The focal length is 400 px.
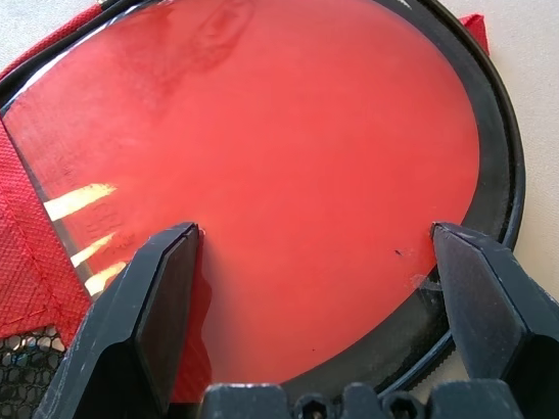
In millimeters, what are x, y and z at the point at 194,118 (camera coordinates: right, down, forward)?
(-29, -32, 139)

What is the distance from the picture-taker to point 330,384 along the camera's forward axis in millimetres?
107

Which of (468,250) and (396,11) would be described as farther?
(396,11)

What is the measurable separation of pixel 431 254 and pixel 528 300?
0.045m

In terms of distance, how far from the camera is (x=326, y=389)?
0.350 ft

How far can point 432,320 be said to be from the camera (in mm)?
115

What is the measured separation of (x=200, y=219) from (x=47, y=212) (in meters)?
0.046

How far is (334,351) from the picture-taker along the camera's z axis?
0.363 ft

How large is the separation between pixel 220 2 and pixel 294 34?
0.035 metres

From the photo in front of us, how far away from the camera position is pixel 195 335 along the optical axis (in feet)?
0.363

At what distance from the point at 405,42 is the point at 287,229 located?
0.093m

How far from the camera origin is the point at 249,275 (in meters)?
0.118

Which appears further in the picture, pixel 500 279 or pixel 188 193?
pixel 188 193

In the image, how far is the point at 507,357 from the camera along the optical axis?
0.077 metres

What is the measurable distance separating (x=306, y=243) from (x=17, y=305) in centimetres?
8.1

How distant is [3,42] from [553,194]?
21.6cm

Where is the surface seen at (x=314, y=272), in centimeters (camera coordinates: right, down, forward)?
(1.0, 1.9, 11.9)

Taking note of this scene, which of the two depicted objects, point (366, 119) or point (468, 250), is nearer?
point (468, 250)

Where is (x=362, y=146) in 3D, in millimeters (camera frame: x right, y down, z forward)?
(28, -21, 138)

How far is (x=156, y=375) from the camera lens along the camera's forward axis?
81 mm

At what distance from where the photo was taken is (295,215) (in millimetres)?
127
